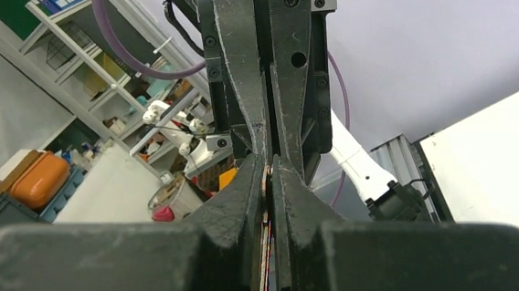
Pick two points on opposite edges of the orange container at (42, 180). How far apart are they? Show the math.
Actual size ~ 21.6 cm
Opposite edges: (28, 169), (54, 193)
Apparent size = sqrt((54 - 28)**2 + (193 - 169)**2) = 35 px
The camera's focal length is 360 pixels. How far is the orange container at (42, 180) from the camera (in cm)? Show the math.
Distance = focal length * actual size / apparent size = 360 * 21.6 / 35 = 222.2 cm
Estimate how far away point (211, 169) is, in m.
1.670
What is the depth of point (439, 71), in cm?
79.7
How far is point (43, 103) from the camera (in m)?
2.809
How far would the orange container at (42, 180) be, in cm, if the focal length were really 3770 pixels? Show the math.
Distance = focal length * actual size / apparent size = 3770 * 21.6 / 35 = 2326.6 cm
